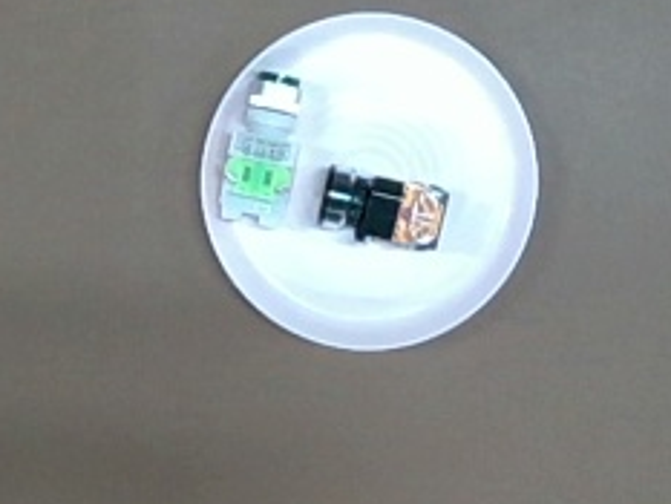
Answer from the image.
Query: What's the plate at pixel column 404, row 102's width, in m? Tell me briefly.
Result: The estimated width of the plate at pixel column 404, row 102 is 0.184 metres.
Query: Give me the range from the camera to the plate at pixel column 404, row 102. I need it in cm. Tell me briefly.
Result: Looking through the camera, the plate at pixel column 404, row 102 is about 61.7 centimetres away.
